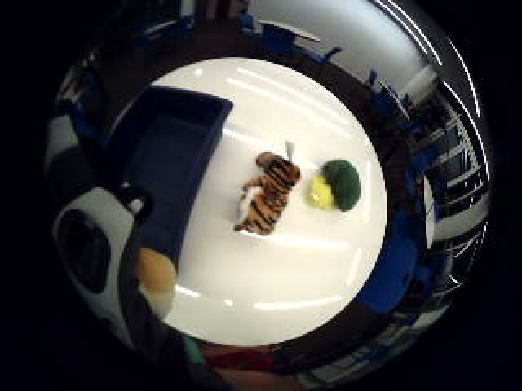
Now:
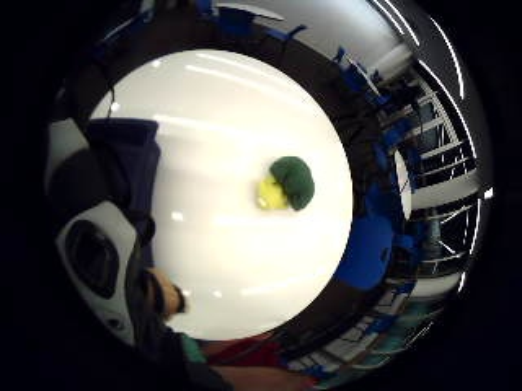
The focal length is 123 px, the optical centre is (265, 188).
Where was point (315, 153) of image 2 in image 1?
[357, 165]
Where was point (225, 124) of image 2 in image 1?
[283, 124]
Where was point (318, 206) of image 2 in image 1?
[358, 214]
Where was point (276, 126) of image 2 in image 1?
[325, 134]
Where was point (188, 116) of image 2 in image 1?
[250, 111]
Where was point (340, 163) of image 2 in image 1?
[377, 178]
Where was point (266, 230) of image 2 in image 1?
[311, 228]
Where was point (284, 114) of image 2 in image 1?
[331, 126]
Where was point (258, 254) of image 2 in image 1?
[299, 252]
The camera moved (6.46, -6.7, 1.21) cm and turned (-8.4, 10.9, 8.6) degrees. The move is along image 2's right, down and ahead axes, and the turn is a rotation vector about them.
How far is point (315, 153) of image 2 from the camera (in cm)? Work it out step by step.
Same point in image 1: (357, 165)
Lens distortion: too large to triangulate
Estimated depth ≈ 40.2 cm
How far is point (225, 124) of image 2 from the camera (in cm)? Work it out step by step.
Same point in image 1: (283, 124)
Lens distortion: too large to triangulate
Estimated depth ≈ 29.5 cm
